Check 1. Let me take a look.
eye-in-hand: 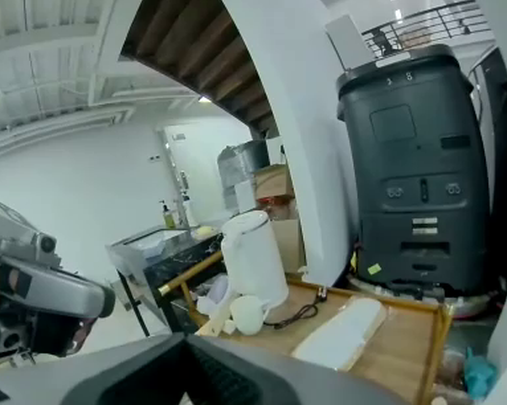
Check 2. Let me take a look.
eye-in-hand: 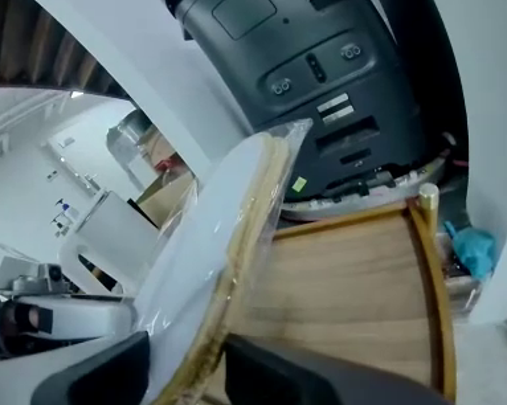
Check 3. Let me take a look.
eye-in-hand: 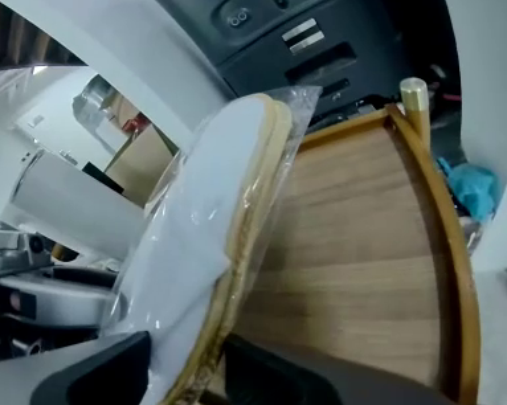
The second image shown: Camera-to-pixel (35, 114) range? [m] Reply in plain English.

The distance between the lens and pixel (35, 114) is 1.95 metres.

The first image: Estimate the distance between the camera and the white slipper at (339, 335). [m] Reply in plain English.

Looking through the camera, the white slipper at (339, 335) is about 0.36 metres away.

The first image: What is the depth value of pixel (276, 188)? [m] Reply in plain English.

The camera is separated from pixel (276, 188) by 1.54 metres.

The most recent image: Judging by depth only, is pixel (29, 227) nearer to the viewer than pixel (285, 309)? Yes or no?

no

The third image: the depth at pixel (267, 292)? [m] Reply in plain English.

Pixel (267, 292) is at a depth of 0.17 metres.

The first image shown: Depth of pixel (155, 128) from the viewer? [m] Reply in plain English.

The depth of pixel (155, 128) is 3.31 metres.

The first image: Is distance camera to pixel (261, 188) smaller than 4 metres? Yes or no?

yes

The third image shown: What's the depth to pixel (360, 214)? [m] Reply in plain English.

The depth of pixel (360, 214) is 0.17 metres.

